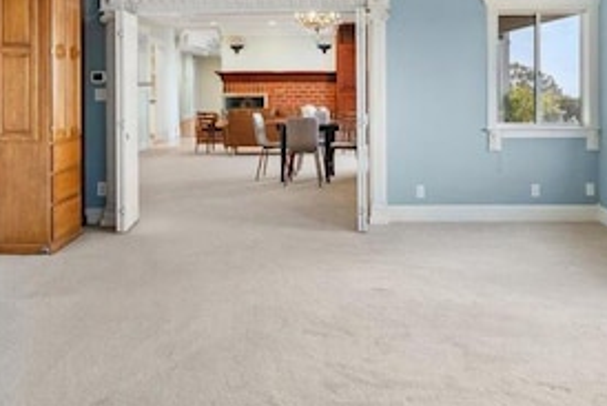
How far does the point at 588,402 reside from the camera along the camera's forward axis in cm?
294

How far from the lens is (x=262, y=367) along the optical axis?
3.32 meters

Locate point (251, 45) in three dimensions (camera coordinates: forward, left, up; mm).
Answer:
(14505, 1176, 3612)

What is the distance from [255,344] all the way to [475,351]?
1.13 m

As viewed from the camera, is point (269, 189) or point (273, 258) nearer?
point (273, 258)

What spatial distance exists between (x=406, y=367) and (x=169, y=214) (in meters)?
4.09

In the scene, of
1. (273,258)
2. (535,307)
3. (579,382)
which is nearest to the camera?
(579,382)

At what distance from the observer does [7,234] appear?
17.8 feet

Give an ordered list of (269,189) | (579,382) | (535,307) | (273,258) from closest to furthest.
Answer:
(579,382) < (535,307) < (273,258) < (269,189)

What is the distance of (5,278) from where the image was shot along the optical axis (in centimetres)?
479

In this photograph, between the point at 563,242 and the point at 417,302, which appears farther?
the point at 563,242

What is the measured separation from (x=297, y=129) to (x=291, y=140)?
0.18 meters

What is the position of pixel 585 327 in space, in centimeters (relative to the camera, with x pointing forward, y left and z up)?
(377, -158, -67)

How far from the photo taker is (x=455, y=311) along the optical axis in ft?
13.3

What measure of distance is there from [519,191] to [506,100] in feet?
2.89

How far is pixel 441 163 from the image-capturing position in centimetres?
626

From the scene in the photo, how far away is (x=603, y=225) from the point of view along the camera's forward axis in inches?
239

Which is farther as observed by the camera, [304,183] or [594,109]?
[304,183]

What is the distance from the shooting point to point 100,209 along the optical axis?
21.0 ft

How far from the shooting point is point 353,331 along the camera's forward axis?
3.76 m

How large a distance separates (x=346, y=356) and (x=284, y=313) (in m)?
0.69

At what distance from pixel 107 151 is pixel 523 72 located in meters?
4.08

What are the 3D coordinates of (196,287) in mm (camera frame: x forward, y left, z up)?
(4549, 716, -533)
